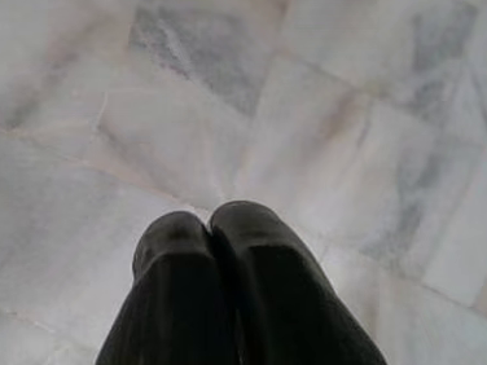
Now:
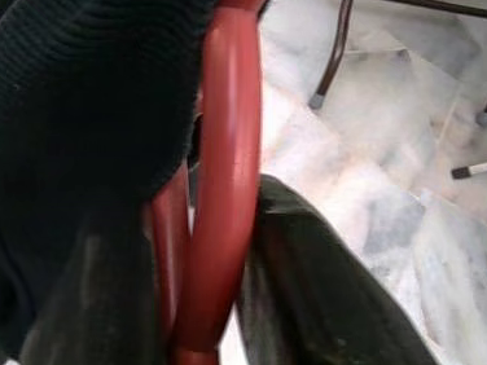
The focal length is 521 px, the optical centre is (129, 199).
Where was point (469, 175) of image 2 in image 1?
out of view
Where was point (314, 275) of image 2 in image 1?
on the gripper
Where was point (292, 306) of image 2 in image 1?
on the gripper
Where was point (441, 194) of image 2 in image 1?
out of view
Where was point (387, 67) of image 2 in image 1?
out of view
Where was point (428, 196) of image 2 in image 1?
out of view
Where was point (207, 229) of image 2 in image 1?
moved
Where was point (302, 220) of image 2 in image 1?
on the gripper
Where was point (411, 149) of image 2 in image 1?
out of view
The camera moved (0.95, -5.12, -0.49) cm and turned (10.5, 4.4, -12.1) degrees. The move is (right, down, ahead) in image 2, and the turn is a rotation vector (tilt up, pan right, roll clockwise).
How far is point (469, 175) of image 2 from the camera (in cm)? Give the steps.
In image 1: out of view, so can't triangulate
Depth ≈ 106.2 cm
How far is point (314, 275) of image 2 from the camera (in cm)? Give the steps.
In image 1: it moves with the camera, so can't triangulate
Depth ≈ 6.4 cm
